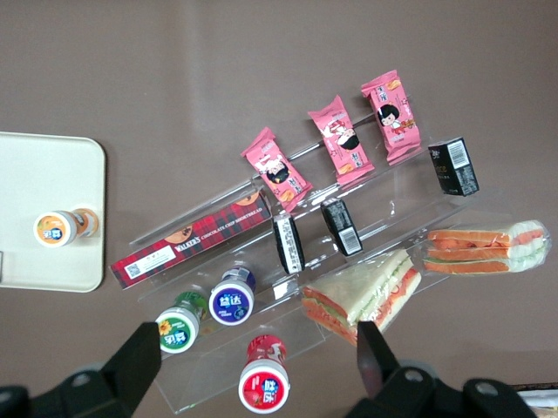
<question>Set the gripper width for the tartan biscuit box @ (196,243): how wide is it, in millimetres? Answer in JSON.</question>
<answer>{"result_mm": 42}</answer>
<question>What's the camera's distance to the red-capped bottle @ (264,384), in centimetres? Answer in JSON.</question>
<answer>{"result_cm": 37}</answer>
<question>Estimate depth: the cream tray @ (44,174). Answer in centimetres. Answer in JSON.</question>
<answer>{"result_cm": 56}</answer>
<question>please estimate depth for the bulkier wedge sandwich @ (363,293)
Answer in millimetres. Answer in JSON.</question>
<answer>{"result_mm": 358}</answer>
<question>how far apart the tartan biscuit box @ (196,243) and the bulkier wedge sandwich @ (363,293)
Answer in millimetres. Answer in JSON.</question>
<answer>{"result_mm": 238}</answer>
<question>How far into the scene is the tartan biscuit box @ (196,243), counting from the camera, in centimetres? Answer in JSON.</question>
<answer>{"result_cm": 47}</answer>
